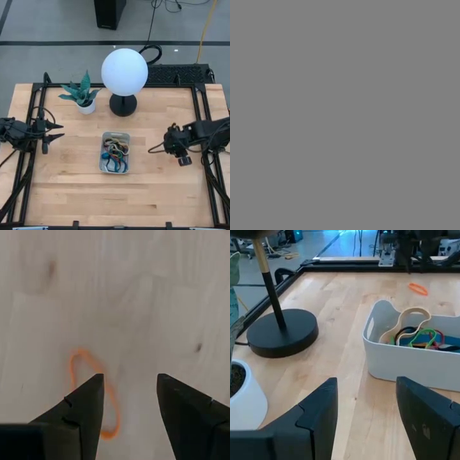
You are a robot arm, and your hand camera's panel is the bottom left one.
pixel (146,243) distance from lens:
16.0 cm
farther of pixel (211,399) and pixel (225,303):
pixel (225,303)
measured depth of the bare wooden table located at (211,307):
16.7 cm
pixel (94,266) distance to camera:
16.1 cm
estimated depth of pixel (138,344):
16.9 cm
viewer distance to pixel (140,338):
16.9 cm
